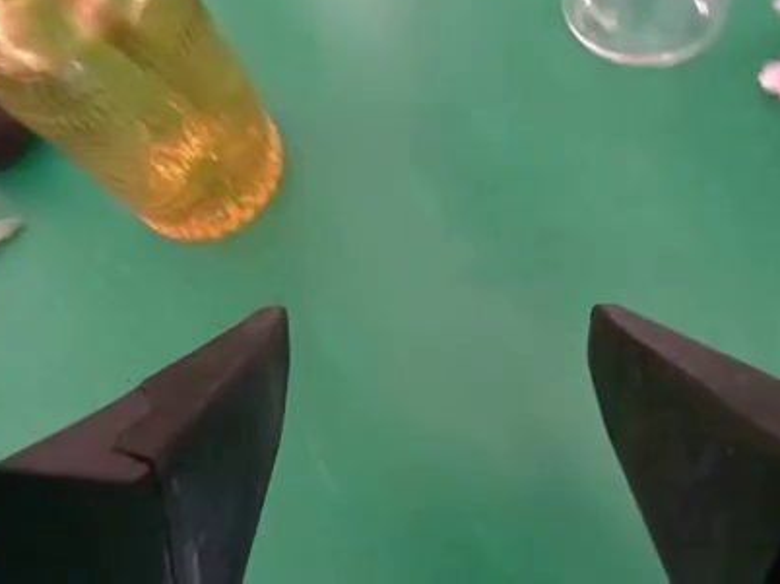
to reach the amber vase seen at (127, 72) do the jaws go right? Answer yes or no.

No.

